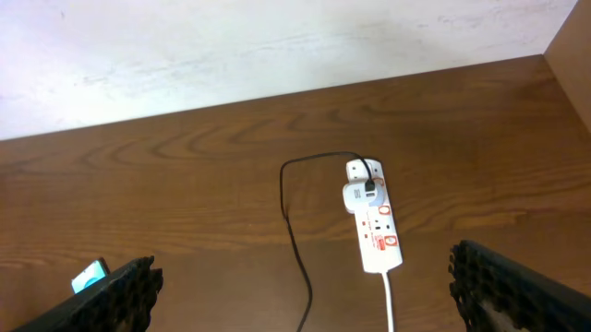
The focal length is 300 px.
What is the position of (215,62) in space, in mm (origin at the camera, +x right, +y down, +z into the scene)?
(-159, -211, 618)

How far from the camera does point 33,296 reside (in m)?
0.614

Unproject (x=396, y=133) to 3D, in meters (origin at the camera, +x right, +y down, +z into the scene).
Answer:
(0.215, -0.064, 0.618)

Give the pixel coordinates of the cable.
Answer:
(289, 224)

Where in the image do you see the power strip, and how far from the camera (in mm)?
(374, 226), 521 mm

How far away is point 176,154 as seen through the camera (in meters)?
0.703

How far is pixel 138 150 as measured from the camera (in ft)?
2.395

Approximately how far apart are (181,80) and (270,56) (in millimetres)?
208

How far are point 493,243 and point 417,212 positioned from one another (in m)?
0.126

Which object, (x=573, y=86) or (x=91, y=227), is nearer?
(x=573, y=86)

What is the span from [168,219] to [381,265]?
0.436 m

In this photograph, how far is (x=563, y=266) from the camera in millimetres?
462

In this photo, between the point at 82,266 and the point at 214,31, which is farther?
the point at 82,266

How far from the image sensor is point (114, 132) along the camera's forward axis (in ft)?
2.538

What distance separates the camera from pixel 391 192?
566mm

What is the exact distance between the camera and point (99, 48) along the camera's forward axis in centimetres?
57.4

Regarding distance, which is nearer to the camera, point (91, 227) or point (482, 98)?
point (482, 98)

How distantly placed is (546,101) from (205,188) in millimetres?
713

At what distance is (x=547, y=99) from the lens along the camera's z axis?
58.6 cm
